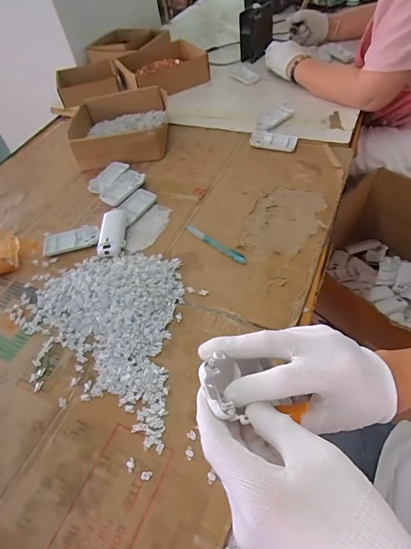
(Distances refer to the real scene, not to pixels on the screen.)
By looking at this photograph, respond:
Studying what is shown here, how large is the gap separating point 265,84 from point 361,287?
543 millimetres

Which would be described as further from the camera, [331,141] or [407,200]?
[407,200]

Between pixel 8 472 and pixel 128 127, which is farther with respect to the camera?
pixel 128 127

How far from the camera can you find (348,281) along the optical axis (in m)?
0.848

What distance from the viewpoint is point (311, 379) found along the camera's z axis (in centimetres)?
24.1

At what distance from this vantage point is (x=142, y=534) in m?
0.341

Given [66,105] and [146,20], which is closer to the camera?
[66,105]

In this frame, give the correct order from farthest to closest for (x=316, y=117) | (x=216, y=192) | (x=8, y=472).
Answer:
1. (x=316, y=117)
2. (x=216, y=192)
3. (x=8, y=472)

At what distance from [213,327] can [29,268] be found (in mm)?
332

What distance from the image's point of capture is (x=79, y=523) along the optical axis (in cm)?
35.2

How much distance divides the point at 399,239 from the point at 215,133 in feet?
1.739

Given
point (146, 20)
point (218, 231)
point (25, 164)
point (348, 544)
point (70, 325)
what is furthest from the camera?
point (146, 20)

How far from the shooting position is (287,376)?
0.796ft

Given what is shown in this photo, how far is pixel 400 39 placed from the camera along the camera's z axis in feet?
2.059

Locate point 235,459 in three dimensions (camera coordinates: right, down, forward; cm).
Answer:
(1.8, 11.0, 20.6)

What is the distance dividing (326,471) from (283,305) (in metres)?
0.295

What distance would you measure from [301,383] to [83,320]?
1.132 ft

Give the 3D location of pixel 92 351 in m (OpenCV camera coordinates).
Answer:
(-0.152, 0.103, 0.465)

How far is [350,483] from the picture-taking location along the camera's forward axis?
197 millimetres

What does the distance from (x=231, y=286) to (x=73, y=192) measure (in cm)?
39.9

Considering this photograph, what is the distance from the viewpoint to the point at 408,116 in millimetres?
747

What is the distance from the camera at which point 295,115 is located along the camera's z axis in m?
0.746

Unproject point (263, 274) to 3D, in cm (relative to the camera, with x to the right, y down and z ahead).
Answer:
(8.7, 0.0, 51.8)
